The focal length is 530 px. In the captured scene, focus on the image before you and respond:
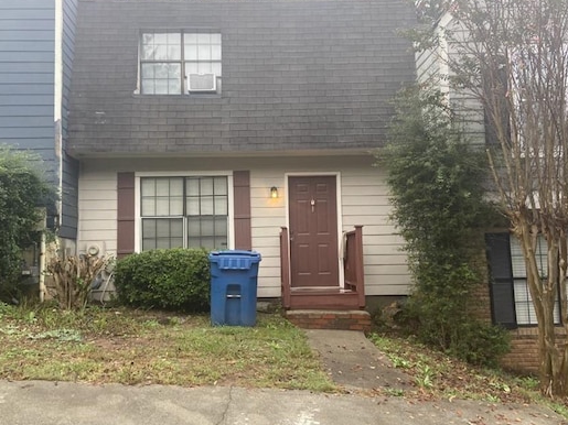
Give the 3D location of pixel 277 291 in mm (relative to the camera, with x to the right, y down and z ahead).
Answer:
(-114, 1335, 8887)

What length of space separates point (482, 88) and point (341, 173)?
3173 millimetres

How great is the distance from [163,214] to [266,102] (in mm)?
2621

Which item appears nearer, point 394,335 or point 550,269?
point 550,269

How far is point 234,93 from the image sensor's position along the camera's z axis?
919 centimetres

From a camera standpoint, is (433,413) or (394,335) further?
(394,335)

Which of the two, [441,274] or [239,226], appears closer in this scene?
[441,274]

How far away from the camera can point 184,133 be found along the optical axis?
8776 millimetres

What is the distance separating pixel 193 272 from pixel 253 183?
2.04m

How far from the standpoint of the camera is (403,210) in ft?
24.1

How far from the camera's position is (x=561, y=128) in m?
5.72

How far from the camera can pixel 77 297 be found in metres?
7.69

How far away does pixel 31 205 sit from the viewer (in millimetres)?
7777

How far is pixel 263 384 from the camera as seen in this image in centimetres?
474

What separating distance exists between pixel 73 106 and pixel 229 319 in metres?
4.55

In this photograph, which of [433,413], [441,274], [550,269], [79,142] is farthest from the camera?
[79,142]

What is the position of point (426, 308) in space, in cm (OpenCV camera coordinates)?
(193, 131, 719)

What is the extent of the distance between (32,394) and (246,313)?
341 cm

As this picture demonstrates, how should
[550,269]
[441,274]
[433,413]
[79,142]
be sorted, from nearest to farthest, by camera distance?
[433,413], [550,269], [441,274], [79,142]

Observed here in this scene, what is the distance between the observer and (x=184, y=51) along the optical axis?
31.4 feet

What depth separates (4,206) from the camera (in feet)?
24.3

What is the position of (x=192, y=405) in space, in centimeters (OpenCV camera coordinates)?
(-73, 154, 415)

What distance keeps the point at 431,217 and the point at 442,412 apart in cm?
306
